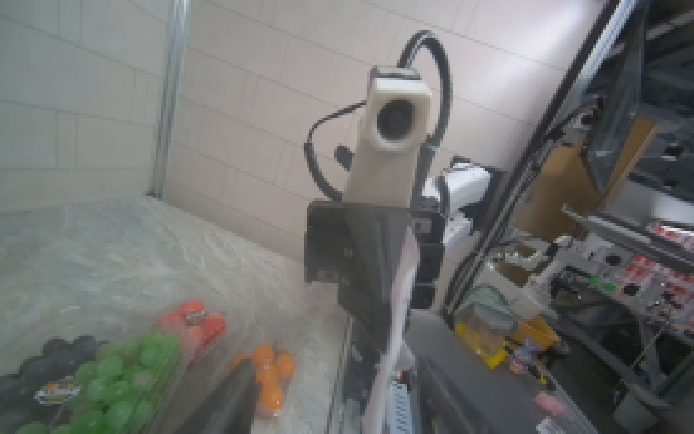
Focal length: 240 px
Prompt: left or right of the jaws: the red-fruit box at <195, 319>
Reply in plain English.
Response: Left, no doubt.

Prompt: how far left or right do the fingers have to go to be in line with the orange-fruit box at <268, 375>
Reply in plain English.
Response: 93 mm left, more or less.

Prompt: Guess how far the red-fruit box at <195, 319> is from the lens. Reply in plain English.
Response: About 358 mm from the camera.

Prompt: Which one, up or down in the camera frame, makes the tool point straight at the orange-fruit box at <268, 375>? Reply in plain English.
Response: Down in the wrist-cam view.

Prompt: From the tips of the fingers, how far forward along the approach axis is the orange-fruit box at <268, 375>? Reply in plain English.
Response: I'd say 147 mm.

